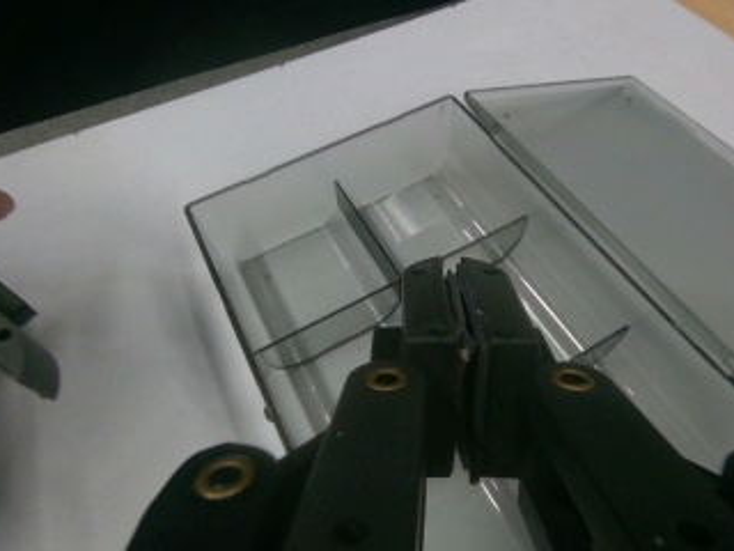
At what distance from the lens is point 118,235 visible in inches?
9.84

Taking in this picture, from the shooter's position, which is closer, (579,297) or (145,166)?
(579,297)

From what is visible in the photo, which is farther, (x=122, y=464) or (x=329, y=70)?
(x=329, y=70)

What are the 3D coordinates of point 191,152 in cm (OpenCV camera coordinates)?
(-9.5, -6.7, 27.8)

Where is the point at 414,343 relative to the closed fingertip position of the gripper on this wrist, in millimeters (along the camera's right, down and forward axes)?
(-9, 4, -35)

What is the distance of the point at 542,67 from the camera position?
0.955 feet

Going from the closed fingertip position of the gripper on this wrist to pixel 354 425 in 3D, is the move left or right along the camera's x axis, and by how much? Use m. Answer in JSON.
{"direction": "left", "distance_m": 0.018}

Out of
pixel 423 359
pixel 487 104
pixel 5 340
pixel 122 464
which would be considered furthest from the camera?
pixel 487 104

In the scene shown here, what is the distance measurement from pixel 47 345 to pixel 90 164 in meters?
0.108

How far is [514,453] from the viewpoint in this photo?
7.6 cm

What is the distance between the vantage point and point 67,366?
214 mm

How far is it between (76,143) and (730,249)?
1.113 ft

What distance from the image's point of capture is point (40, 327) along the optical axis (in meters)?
0.226

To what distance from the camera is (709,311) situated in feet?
0.645

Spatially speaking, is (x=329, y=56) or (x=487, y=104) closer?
(x=487, y=104)

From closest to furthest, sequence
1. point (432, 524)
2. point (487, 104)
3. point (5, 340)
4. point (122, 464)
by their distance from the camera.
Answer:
point (5, 340), point (432, 524), point (122, 464), point (487, 104)

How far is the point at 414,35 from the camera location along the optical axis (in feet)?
1.049

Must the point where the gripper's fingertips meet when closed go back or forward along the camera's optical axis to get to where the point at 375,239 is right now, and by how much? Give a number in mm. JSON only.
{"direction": "forward", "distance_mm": 98}

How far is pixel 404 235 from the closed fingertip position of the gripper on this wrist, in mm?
123

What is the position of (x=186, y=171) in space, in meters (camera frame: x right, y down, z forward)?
(-0.094, -0.055, 0.270)

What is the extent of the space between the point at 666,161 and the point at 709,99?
60 millimetres

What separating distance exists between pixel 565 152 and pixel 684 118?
0.235ft

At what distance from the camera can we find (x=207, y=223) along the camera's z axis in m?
0.204

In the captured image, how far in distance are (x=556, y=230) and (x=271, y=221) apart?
0.120 metres

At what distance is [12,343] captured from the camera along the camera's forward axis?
0.385 ft

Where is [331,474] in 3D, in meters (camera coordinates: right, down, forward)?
(-0.004, 0.021, 0.054)

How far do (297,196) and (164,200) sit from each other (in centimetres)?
8.4
